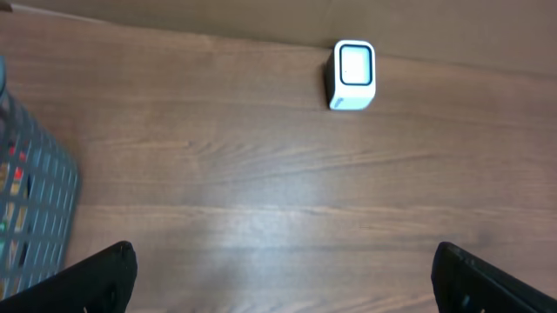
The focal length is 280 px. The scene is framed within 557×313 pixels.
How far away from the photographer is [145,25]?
23.33 inches

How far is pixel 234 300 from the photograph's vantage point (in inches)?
18.30

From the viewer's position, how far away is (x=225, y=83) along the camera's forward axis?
0.587 meters

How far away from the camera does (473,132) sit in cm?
67.7

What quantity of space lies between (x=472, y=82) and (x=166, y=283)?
83.9 centimetres

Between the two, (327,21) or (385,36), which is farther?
(385,36)

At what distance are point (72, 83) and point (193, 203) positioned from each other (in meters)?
0.323

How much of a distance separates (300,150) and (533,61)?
663 mm

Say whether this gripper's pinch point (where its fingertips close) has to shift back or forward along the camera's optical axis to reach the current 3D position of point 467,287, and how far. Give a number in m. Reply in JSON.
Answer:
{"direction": "back", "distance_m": 0.024}

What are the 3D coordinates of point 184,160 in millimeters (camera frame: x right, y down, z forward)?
(-175, 6, 521)

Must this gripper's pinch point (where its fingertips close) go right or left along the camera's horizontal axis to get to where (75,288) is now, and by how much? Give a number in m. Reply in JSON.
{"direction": "left", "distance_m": 0.050}

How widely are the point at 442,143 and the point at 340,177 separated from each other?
0.276 m

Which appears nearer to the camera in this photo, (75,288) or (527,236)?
(75,288)

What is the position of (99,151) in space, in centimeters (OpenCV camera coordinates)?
(-31.8, -1.0, 49.5)

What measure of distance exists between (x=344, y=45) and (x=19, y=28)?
0.627 meters

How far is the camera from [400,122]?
64.4 cm

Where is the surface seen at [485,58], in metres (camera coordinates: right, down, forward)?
(0.520, -0.250, 0.708)

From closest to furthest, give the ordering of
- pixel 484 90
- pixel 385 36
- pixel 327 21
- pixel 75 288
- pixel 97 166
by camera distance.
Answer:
pixel 75 288 → pixel 97 166 → pixel 327 21 → pixel 385 36 → pixel 484 90

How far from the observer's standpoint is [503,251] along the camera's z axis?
0.593 meters

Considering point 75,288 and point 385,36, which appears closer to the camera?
point 75,288

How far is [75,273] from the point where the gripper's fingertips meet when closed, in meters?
0.057

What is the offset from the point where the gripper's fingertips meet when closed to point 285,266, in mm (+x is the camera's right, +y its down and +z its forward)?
(12, 159, 402)

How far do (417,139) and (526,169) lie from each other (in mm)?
294

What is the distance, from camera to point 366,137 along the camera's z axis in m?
0.614

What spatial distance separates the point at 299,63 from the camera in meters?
0.639

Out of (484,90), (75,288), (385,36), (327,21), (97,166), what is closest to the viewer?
(75,288)

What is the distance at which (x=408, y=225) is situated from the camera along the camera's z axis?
568mm
